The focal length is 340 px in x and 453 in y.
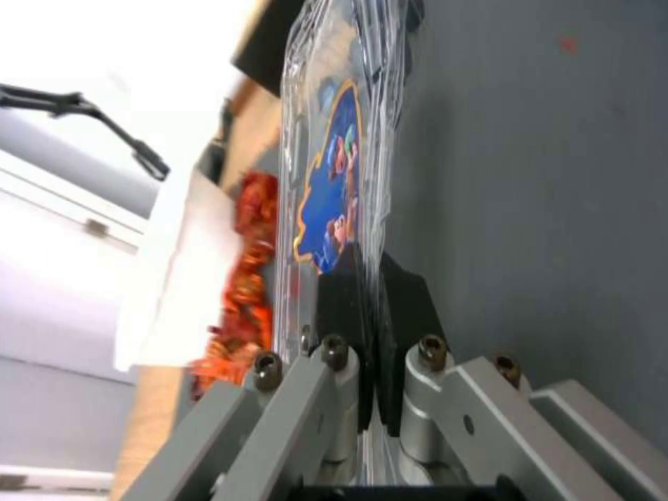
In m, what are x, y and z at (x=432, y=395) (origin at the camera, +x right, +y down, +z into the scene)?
(0.025, 0.028, 0.087)

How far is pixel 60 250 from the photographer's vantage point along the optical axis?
2.572ft

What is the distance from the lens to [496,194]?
0.612ft

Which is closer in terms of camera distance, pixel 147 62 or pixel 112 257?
pixel 147 62

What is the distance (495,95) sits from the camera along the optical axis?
0.676ft

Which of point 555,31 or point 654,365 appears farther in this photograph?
point 555,31

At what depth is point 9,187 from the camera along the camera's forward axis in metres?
0.729

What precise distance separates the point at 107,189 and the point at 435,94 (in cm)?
99.8

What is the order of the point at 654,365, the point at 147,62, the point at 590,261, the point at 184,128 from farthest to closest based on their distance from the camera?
the point at 184,128, the point at 147,62, the point at 590,261, the point at 654,365

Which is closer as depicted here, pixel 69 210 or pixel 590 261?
pixel 590 261

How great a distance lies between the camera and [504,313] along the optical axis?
165mm

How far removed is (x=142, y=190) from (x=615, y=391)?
1.123m

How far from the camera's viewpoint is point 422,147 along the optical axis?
0.803ft

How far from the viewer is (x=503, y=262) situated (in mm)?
173

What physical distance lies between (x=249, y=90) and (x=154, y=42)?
0.618 feet

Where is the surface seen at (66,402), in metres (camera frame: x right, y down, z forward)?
(-0.704, 0.300, 0.883)

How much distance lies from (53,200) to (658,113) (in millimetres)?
1017

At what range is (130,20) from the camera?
2.018 ft

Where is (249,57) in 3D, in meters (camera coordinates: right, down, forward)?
(-0.113, -0.192, 0.451)

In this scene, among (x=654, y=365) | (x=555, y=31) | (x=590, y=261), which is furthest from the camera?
(x=555, y=31)

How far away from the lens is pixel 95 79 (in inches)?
28.44

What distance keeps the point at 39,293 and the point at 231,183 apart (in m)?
0.590

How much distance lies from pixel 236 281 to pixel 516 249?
1.010 feet
